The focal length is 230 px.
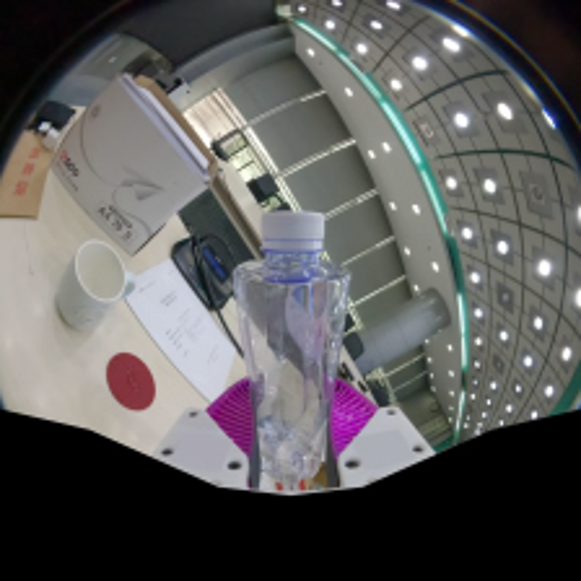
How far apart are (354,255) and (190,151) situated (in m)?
5.774

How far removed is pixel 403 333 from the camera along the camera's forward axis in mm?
4201

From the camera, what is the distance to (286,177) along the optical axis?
180.99 inches

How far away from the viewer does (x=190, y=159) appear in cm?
28.6

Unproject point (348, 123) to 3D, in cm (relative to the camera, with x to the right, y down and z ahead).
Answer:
(123.1, -359.1, 379.3)

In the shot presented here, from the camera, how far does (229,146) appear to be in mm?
3931

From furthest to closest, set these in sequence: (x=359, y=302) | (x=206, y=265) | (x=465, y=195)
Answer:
(x=359, y=302), (x=465, y=195), (x=206, y=265)

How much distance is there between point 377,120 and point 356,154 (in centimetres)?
172.2

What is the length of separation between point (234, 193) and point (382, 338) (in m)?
3.909

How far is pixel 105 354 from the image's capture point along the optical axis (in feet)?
0.741

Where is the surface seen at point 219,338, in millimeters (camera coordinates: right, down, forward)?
(-182, 123, 537)

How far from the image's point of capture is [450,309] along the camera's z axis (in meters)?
3.959

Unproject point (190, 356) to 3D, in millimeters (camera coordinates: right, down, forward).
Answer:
(-203, 135, 409)

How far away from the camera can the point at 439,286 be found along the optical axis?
13.410 feet

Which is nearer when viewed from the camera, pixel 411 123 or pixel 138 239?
pixel 138 239

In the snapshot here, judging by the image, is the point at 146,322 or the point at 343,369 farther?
the point at 343,369

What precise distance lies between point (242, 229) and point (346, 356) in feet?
6.288

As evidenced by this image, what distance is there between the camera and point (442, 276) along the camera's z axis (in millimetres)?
3752

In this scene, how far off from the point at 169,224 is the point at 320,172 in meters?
4.834

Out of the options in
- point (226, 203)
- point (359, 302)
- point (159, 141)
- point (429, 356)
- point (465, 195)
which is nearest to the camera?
point (159, 141)

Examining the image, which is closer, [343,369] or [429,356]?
[343,369]

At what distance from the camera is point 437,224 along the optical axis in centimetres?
303.5

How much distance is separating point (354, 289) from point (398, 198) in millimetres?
2931
